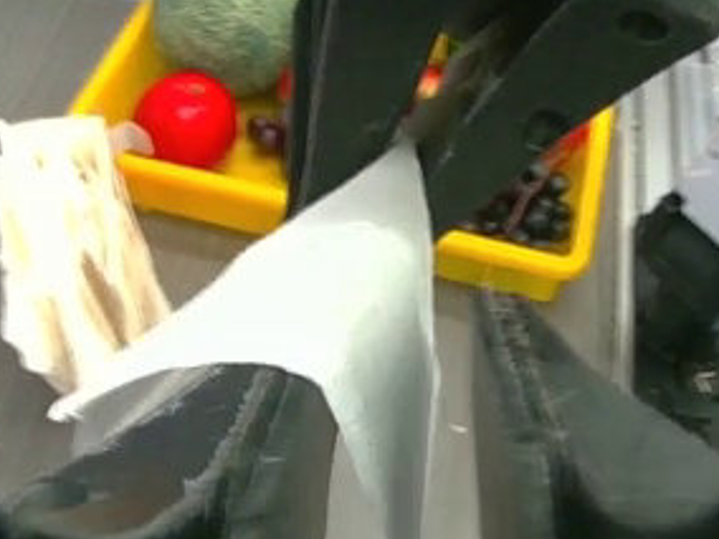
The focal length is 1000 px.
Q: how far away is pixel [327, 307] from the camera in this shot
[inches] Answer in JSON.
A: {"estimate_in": 5.2}
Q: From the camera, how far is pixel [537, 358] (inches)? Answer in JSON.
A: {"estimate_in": 4.3}
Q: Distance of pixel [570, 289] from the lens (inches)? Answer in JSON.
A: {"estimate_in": 27.6}
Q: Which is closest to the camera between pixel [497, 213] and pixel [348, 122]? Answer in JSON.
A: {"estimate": "pixel [348, 122]"}
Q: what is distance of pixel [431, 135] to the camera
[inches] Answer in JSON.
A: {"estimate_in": 7.8}
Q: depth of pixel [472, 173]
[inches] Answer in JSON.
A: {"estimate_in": 7.4}
